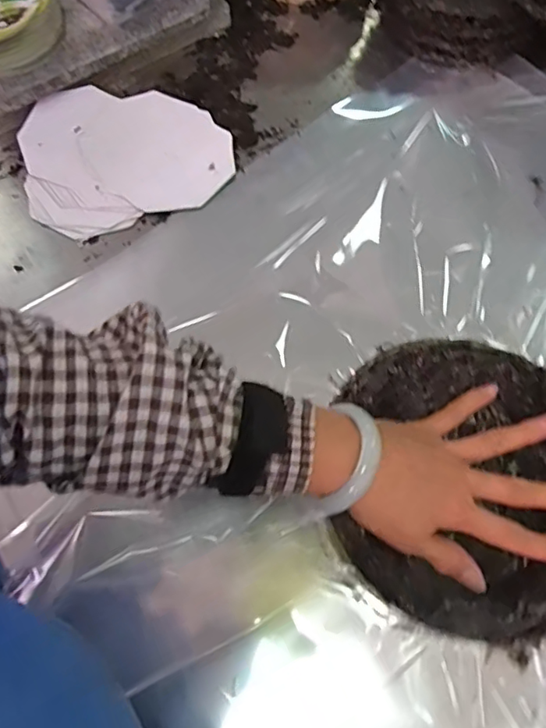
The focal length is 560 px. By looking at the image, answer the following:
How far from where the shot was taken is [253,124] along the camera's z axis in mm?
632

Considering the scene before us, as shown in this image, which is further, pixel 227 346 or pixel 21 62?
pixel 21 62

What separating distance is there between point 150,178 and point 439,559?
0.458 meters

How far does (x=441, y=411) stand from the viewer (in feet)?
1.373

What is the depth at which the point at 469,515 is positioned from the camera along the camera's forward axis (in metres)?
0.370

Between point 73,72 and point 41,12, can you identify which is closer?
point 41,12

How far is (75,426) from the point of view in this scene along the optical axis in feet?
0.980

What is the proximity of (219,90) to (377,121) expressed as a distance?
0.627 ft

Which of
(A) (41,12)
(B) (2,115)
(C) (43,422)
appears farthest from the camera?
(B) (2,115)

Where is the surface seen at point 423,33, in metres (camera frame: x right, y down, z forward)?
(0.178, -0.392, 0.639)

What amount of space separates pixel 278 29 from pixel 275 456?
605 mm

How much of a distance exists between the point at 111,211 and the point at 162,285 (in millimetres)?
109

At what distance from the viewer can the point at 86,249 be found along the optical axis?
1.878 feet

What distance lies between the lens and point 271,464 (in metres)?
0.332

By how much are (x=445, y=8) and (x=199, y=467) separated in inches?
23.36

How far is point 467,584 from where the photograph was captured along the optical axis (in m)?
0.380

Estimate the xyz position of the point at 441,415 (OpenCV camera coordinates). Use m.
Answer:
(0.125, 0.038, 0.415)

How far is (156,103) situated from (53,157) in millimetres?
132

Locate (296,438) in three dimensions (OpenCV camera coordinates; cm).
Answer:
(1.4, 4.4, 33.8)

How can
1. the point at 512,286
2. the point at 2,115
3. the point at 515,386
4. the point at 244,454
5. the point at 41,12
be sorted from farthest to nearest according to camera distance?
the point at 2,115 → the point at 41,12 → the point at 512,286 → the point at 515,386 → the point at 244,454

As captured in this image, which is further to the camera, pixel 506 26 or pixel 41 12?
pixel 506 26

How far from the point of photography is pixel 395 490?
353 millimetres

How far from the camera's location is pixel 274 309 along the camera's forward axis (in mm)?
467
